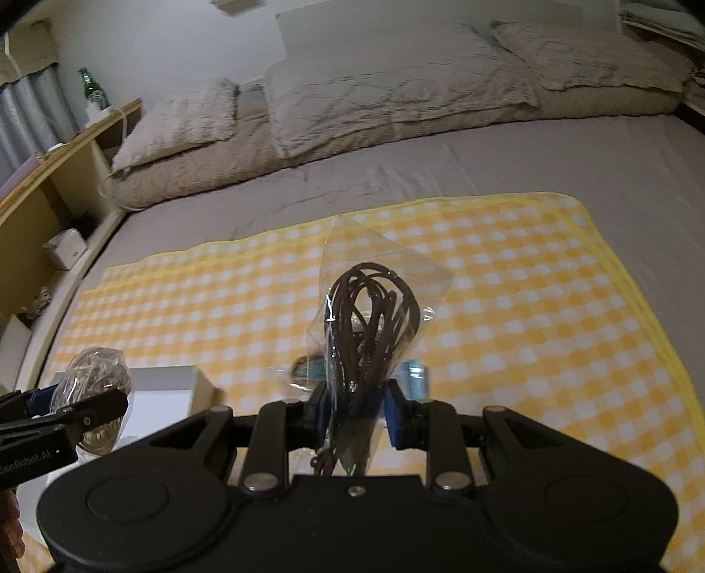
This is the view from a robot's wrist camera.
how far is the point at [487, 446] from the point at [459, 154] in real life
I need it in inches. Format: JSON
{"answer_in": 26.0}
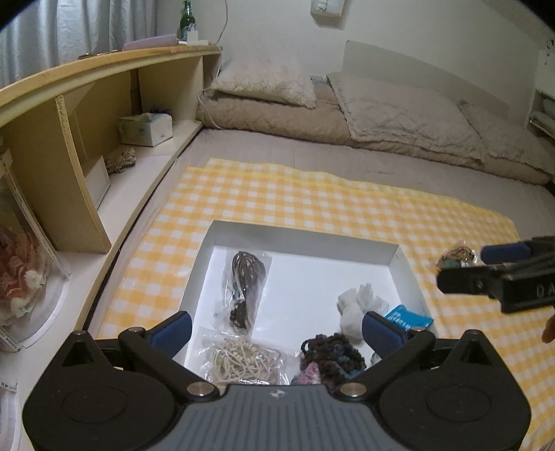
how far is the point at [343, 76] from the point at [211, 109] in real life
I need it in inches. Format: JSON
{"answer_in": 22.7}
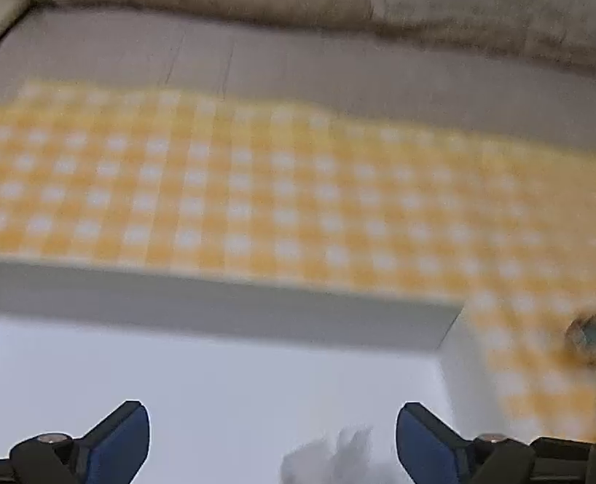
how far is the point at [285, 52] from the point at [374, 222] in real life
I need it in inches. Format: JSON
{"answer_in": 13.3}
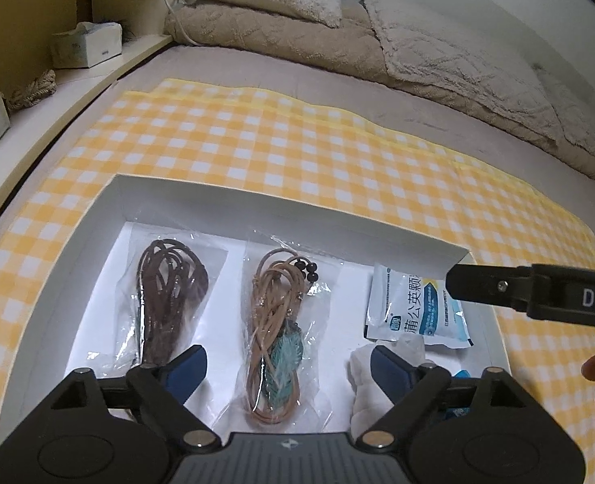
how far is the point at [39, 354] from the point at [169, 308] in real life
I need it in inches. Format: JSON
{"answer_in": 3.5}
